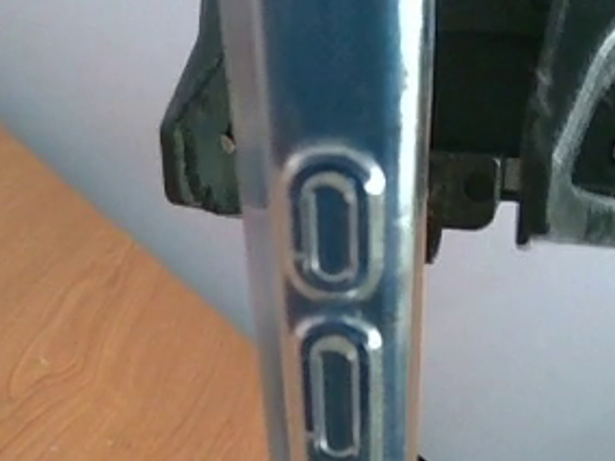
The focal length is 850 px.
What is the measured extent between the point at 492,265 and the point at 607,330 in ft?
0.44

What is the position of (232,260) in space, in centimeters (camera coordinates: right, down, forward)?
(-7.1, 3.1, 81.8)

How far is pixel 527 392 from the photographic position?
0.85 meters

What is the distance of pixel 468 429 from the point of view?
0.86 metres

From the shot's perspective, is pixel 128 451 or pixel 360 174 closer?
pixel 360 174

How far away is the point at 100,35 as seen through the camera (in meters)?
0.78

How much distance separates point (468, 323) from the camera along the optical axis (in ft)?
2.72

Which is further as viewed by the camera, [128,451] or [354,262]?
[128,451]

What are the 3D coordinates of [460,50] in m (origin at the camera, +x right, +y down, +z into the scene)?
(0.037, -0.042, 0.208)

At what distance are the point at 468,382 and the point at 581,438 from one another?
0.14 meters

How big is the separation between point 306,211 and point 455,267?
30.64 inches

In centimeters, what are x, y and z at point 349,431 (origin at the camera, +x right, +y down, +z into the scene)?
(0.3, 1.4, 5.9)

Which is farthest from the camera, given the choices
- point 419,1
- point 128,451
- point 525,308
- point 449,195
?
point 525,308

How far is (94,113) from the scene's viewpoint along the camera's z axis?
0.79m

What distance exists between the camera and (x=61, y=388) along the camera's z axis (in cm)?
53.5

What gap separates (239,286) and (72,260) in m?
0.20

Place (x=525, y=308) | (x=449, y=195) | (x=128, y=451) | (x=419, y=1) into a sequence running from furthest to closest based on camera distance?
(x=525, y=308)
(x=128, y=451)
(x=449, y=195)
(x=419, y=1)

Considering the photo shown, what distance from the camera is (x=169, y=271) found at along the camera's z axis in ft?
2.57

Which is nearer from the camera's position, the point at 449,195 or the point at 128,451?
the point at 449,195

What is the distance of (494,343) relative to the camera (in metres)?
0.83

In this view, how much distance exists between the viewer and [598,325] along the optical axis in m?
0.82

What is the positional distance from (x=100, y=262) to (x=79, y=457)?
9.25 inches
